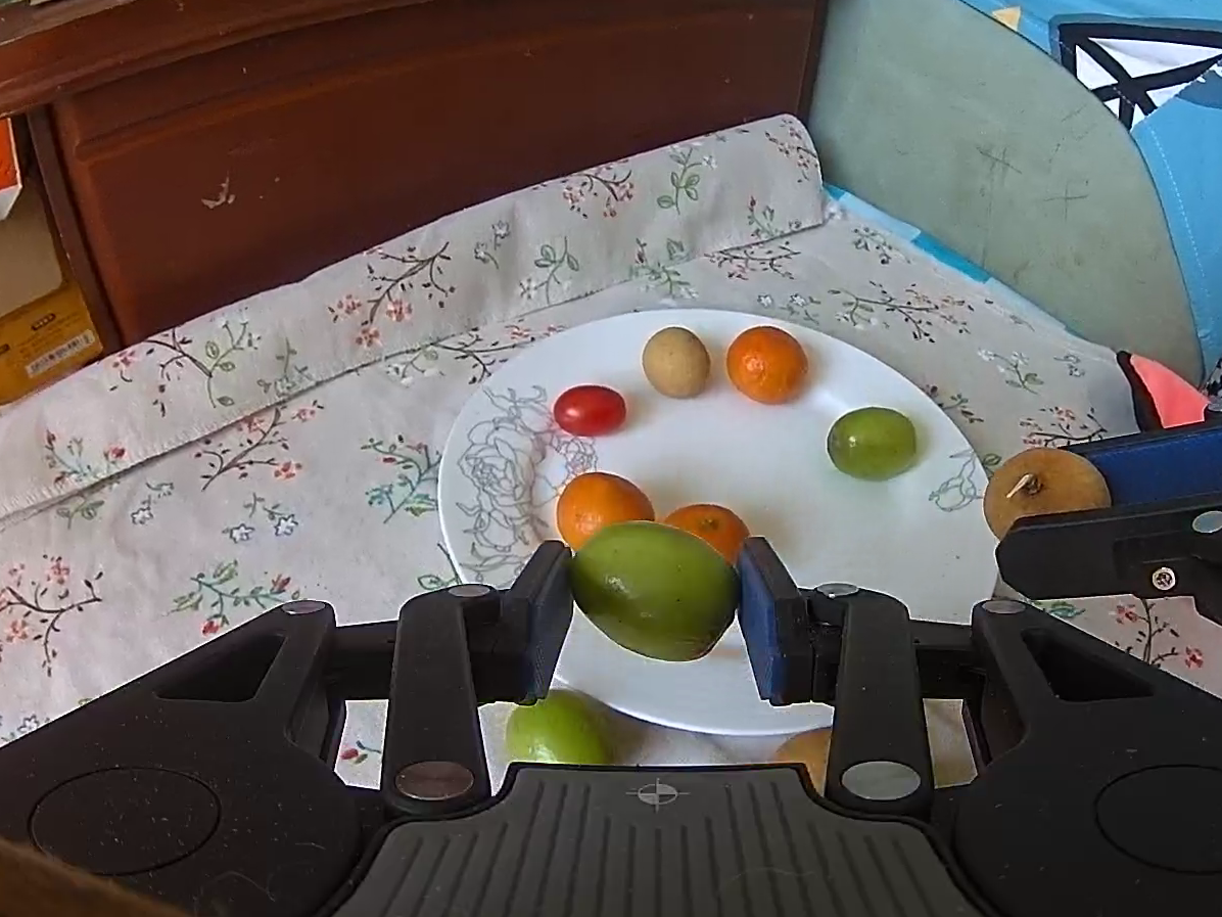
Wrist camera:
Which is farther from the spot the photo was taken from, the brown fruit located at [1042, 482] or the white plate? The white plate.
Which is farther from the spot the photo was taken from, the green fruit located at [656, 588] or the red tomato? The red tomato.
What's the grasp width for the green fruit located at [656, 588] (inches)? 1.2 inches.
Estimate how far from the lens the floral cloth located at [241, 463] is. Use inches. 10.7 inches.
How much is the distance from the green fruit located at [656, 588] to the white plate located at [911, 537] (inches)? 6.1 inches.
